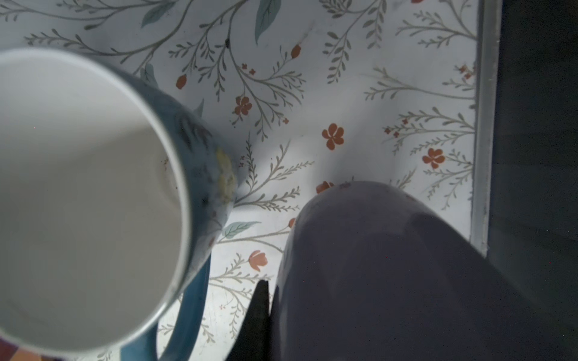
[request] Could you tell me how far apart point 237,34 and point 40,97 really are?
[reply] 11.8 centimetres
[request] Point 214,305: how much farther than point 237,34?
[reply] 2.3 centimetres
[request] Camera-to-point 40,97 range?
[reply] 6.5 centimetres
[request] Is point 488,198 farther from the camera than point 250,209, or is it the other way around?
[reply] Point 488,198
[request] What depth does the camera see point 227,65 at?
[reply] 14.9 centimetres
